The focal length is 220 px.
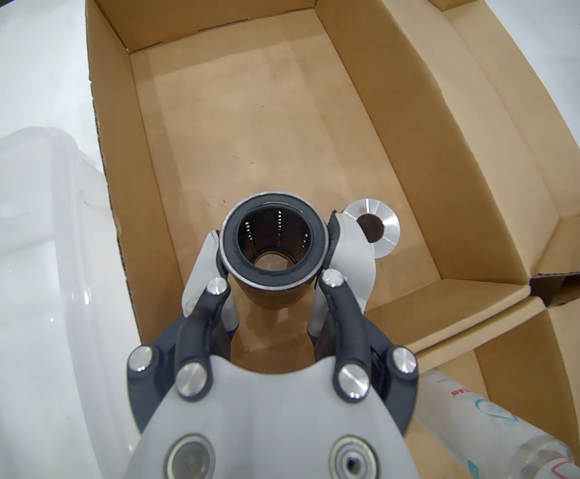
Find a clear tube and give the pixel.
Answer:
(480,422)

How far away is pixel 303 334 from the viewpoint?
166 mm

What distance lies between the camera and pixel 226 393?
0.055 meters

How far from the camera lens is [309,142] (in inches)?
7.63

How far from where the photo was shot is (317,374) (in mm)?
59

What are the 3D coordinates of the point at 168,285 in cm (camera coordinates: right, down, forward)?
(-7.6, 3.5, 14.6)

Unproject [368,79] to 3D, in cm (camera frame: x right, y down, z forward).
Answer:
(7.8, -13.6, 18.5)

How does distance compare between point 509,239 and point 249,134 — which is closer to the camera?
point 509,239

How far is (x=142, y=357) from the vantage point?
6.7 centimetres

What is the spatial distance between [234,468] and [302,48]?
29.2 cm

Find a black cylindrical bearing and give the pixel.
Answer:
[274,240]

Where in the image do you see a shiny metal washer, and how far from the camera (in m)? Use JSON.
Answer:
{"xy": [377, 226], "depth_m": 0.135}

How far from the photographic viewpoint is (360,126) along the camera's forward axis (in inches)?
7.78

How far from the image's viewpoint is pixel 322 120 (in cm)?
19.8

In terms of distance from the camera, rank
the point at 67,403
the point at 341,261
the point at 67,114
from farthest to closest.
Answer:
the point at 67,114, the point at 67,403, the point at 341,261

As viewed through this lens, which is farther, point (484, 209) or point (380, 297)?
point (380, 297)

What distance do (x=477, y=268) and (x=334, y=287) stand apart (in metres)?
0.127

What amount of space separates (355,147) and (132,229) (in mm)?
185

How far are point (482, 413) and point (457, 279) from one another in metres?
0.088

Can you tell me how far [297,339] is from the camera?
164 millimetres
